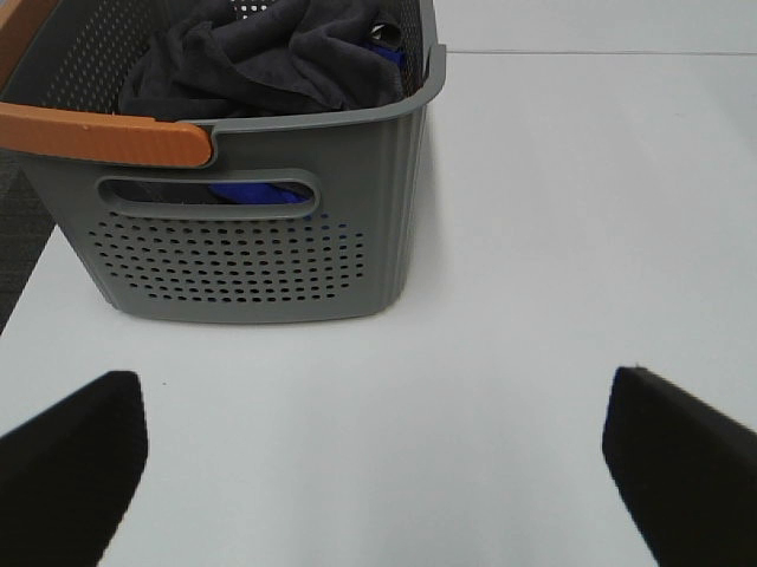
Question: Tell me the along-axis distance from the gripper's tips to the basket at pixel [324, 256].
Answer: 25.0 cm.

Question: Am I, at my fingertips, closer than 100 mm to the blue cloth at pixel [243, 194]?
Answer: No.

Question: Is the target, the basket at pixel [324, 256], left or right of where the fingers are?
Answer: Left.

